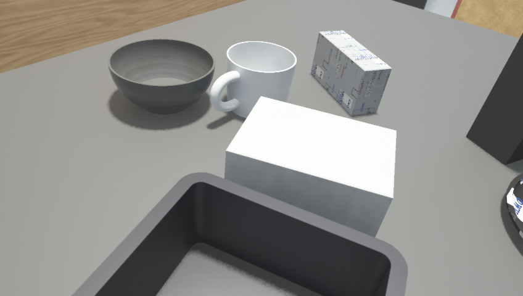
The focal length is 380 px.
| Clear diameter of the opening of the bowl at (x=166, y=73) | 3.9 in |
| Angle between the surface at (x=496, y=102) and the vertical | 0° |
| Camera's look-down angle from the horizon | 38° |
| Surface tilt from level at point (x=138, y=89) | 83° |
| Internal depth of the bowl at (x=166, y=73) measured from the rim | 1.5 in |
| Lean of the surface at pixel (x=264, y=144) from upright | 90° |
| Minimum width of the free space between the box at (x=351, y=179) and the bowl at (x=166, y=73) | 3.1 in |
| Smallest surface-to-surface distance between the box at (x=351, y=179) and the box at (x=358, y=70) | 4.6 in |
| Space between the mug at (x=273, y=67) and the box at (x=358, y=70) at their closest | 2.4 in |
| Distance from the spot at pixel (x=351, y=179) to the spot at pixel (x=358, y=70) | 7.7 in |
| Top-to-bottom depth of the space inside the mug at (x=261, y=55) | 1.9 in |
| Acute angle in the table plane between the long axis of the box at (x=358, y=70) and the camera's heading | 26° |
